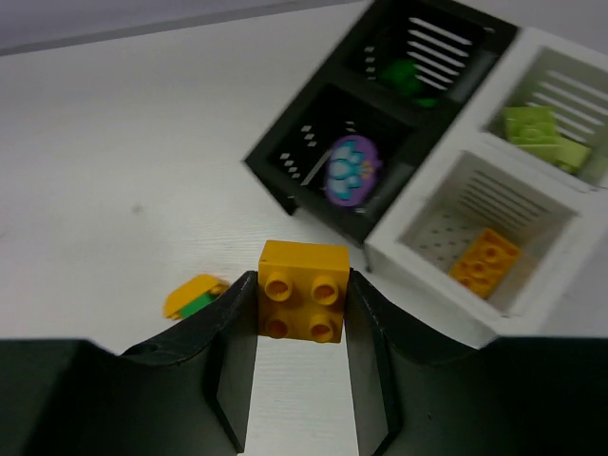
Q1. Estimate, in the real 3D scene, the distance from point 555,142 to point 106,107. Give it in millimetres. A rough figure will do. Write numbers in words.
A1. Five hundred two millimetres

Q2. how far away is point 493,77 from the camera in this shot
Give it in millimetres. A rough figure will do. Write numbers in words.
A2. Two hundred forty-seven millimetres

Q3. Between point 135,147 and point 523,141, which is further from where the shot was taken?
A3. Point 135,147

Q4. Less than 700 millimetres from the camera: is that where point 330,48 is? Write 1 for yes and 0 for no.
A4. 1

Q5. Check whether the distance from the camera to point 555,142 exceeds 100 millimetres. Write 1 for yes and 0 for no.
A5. 1

